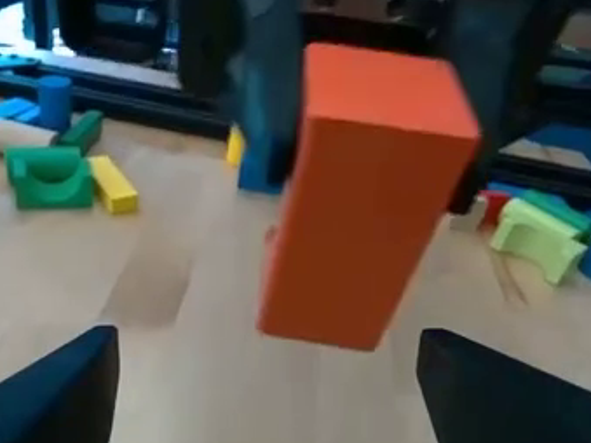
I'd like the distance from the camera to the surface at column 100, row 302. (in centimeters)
That's 34.6cm.
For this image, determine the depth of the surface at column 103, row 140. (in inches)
Somewhere near 21.1in.
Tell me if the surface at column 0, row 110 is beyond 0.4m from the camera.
Yes.
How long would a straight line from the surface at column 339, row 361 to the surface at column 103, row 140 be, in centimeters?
approx 32.7cm
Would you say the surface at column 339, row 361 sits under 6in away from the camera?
No.
